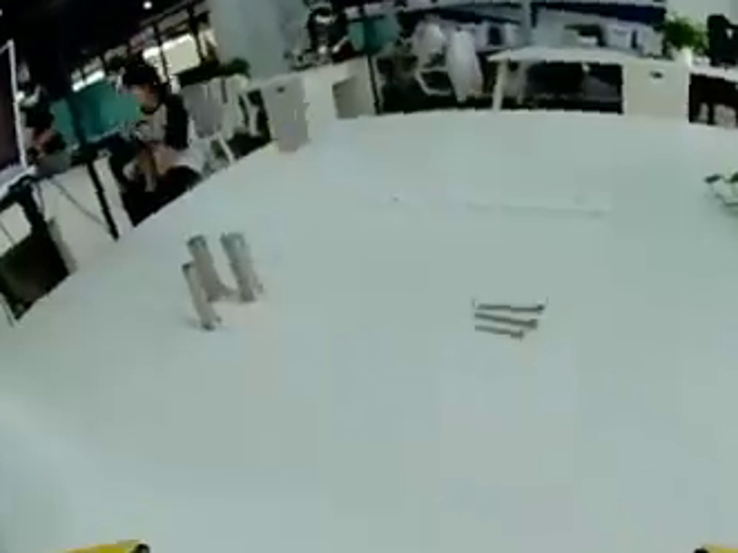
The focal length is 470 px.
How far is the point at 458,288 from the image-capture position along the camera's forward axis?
388mm

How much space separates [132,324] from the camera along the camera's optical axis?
0.479 meters

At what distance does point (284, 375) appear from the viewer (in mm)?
339

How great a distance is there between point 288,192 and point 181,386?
437 mm

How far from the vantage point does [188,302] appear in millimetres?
485

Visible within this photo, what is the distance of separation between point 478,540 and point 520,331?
165 mm

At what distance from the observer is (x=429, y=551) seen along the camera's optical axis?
194 mm

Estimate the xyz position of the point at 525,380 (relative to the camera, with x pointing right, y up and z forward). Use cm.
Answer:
(9.8, -6.3, 27.9)

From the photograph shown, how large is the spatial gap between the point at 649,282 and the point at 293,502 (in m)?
0.315

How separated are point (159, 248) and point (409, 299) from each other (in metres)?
0.461

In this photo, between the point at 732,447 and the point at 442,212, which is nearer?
the point at 732,447

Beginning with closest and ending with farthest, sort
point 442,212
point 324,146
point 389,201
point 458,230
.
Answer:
1. point 458,230
2. point 442,212
3. point 389,201
4. point 324,146

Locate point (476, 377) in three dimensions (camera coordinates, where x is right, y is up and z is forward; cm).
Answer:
(6.8, -6.4, 29.1)

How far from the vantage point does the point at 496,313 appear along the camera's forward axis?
0.347 meters

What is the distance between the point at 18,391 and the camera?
1.386 feet

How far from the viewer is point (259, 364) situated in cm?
35.9

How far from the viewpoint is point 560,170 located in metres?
0.589

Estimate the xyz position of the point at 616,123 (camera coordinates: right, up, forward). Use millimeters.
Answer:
(456, 304, 776)

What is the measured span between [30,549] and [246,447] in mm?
191

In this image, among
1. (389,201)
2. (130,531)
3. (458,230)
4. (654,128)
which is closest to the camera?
(130,531)

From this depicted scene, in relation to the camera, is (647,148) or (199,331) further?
(647,148)

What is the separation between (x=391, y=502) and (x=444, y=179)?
0.489m

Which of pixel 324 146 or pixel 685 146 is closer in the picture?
pixel 685 146
